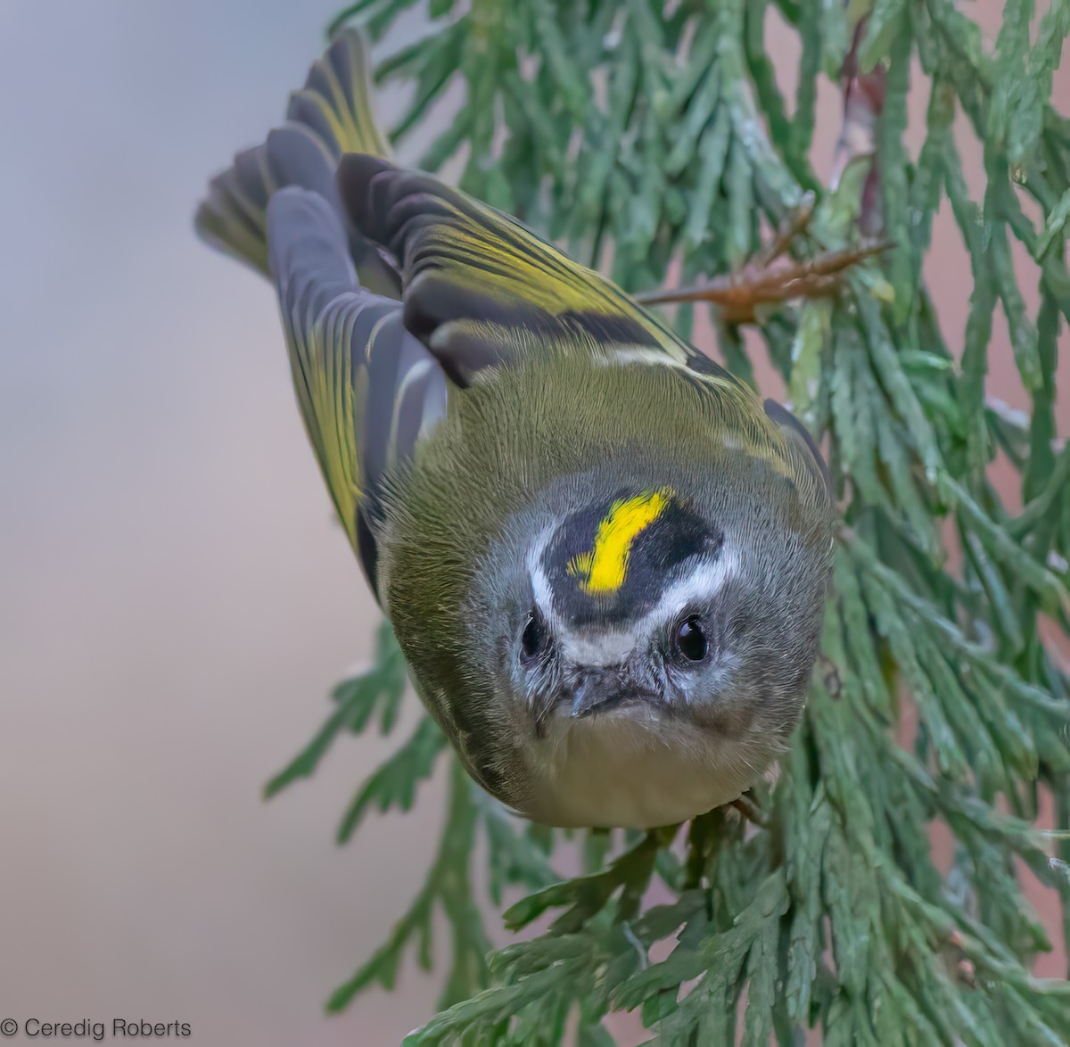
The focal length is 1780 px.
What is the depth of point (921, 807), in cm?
15.3
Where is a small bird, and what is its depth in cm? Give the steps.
Pixel: (533, 479)
Edge pixels: (287, 115), (747, 784)
Size in the image = sqrt((747 - 287)^2 + (784 - 115)^2) = 812 px
Physical size: about 7.0 cm
Depth = focal length * physical size / size in the image = 1780 * 7.0 / 812 = 15.3 cm
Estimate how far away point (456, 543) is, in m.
0.15
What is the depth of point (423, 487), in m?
0.16
